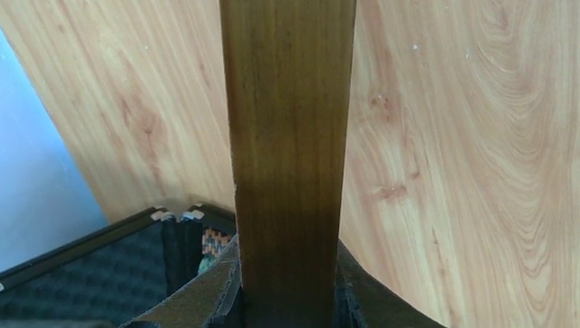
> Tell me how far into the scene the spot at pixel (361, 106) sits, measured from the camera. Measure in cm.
40.1 cm
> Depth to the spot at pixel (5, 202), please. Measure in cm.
54.3 cm
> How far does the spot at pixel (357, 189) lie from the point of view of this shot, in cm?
44.5 cm
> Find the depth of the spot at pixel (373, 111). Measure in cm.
39.9 cm
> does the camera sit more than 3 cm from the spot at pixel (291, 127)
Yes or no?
Yes
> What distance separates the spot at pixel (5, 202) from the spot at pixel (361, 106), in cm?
44.5 cm
